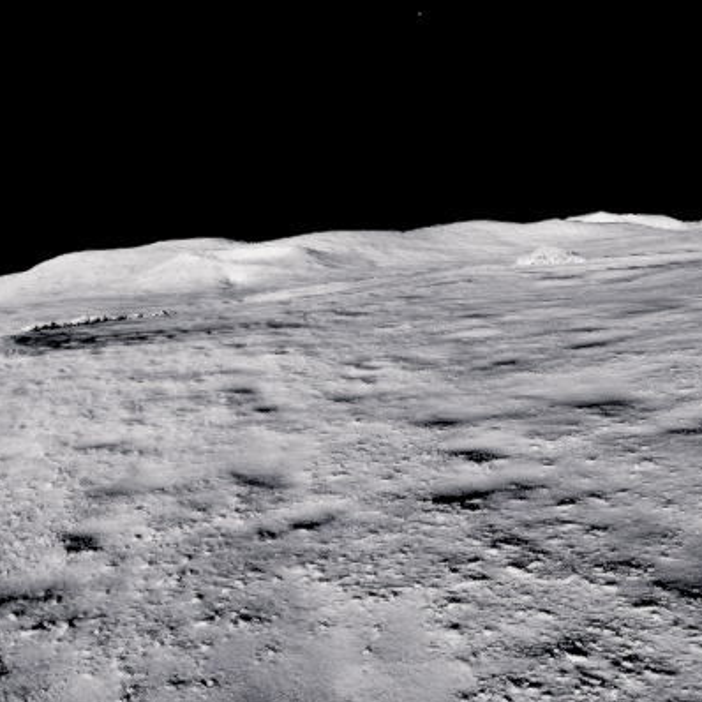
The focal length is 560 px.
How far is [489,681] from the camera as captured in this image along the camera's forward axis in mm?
2850

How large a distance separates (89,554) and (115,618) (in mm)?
1372

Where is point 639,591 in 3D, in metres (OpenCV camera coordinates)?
(1.59, 1.37, 3.40)

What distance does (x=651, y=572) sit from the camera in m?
3.58

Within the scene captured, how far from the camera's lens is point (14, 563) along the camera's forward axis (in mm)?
4925

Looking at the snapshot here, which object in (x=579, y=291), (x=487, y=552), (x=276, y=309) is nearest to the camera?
(x=487, y=552)

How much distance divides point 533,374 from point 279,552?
5575 mm

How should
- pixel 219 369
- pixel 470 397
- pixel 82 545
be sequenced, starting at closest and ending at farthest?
pixel 82 545 < pixel 470 397 < pixel 219 369

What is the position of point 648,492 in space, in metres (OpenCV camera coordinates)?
(2.24, 1.11, 4.68)

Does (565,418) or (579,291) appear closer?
(565,418)

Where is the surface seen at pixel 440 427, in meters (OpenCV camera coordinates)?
(1.03, 0.96, 7.08)

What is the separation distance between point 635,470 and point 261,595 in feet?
11.0

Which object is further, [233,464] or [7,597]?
[233,464]

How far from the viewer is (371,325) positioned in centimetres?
1507

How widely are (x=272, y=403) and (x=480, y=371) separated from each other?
3.51 metres

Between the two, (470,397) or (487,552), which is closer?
(487,552)

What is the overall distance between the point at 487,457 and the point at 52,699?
14.5 ft

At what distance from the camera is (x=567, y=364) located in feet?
29.9

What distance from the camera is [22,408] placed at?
35.4 ft

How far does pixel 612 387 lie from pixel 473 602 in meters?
4.93

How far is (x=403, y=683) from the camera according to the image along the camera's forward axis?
2919 mm

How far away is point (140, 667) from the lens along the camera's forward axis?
325 centimetres

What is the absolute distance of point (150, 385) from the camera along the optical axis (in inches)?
445
